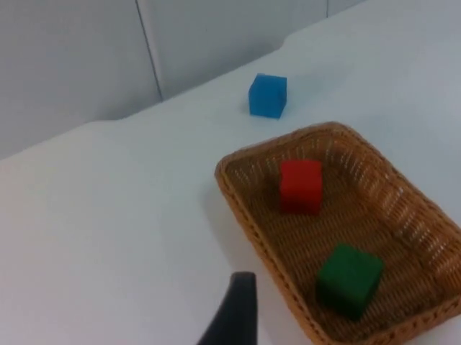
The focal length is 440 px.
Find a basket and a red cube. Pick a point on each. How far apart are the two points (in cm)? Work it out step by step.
Basket: at (248, 216), depth ≈ 49.6 cm
Red cube: at (300, 185), depth ≈ 52.5 cm
Gap in the image plane ≈ 7.2 cm
Depth gap = 52.5 − 49.6 = 2.9 cm
Total distance = √(gap in the image plane² + depth gap²) = √(7.2² + 2.9²) = 7.8 cm
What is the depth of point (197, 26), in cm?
76.4
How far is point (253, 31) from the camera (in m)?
0.84
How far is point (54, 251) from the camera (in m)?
0.56
